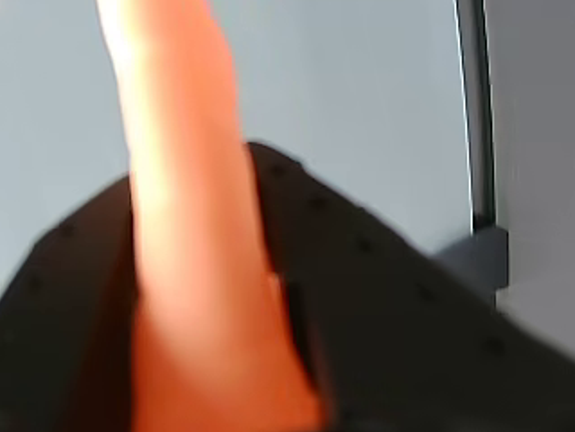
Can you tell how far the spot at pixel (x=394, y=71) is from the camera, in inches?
around 20.3 inches

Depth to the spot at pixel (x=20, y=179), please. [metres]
around 0.437 metres

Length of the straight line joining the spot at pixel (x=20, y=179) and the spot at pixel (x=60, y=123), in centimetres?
around 4.1 centimetres

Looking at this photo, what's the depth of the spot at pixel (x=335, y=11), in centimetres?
around 48.4 centimetres

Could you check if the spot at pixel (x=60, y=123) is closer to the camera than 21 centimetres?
no

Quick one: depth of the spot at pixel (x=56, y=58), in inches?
around 16.6 inches

